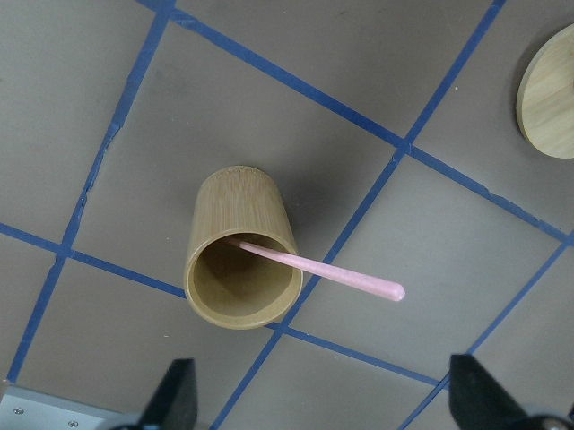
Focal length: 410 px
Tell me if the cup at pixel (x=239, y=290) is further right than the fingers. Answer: Nope
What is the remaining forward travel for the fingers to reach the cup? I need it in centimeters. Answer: 17.3 centimeters
